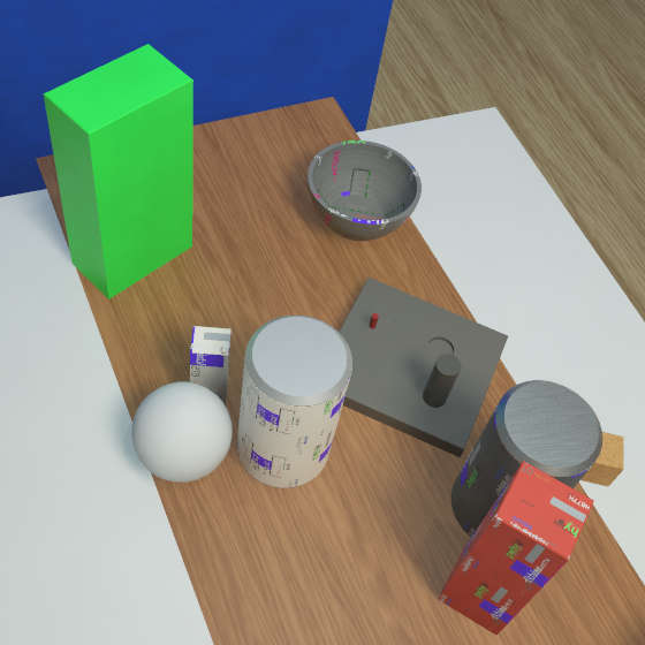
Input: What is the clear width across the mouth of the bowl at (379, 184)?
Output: 8.8 cm
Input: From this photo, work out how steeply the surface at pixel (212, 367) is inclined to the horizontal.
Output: 90°
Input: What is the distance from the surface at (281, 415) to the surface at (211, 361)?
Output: 8.5 cm
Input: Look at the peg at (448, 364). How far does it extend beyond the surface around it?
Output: 4.5 cm
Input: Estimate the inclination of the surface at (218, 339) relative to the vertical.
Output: 90°
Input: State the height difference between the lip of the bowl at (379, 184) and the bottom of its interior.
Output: 4.3 cm
